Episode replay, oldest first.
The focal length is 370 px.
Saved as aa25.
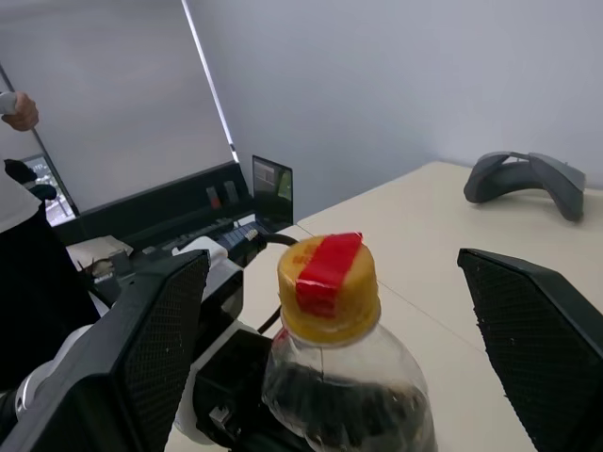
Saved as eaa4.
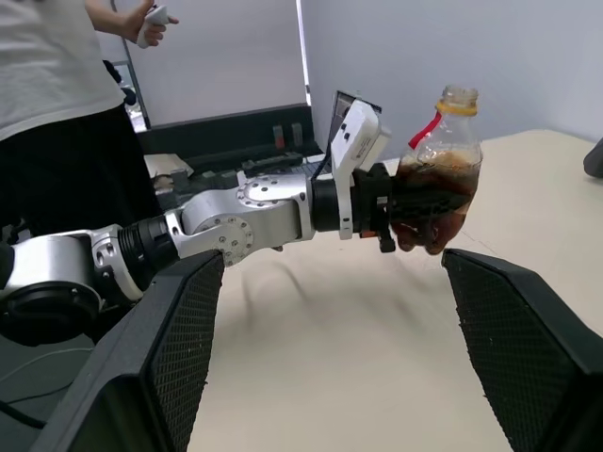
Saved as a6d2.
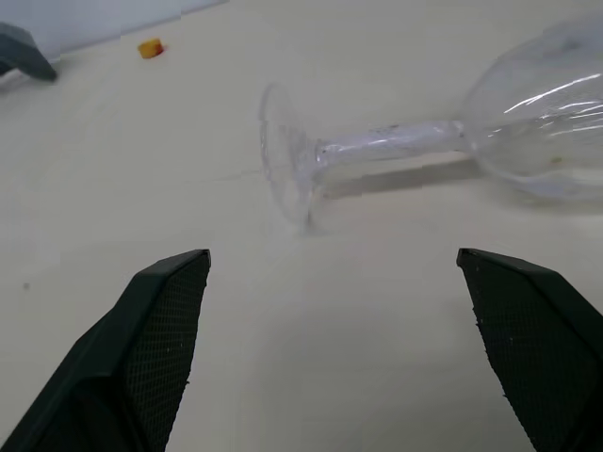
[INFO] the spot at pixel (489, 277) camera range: 0.088 m.
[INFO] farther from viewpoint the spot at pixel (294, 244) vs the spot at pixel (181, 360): The spot at pixel (294, 244).
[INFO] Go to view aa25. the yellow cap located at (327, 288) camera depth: 0.090 m.
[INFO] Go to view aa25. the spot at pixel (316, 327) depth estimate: 0.096 m.
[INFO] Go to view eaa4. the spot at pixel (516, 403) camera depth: 0.072 m.
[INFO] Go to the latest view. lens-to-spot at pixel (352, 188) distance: 0.214 m.
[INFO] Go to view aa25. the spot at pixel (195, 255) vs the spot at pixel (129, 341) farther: The spot at pixel (195, 255).
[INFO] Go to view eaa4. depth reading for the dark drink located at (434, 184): 0.298 m.
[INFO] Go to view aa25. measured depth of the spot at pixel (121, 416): 0.060 m.
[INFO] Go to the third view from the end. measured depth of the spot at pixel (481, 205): 0.617 m.
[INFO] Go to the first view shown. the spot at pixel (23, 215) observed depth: 0.847 m.
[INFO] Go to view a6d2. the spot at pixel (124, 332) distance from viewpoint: 0.061 m.
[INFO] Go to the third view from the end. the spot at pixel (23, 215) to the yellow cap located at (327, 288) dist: 0.988 m.
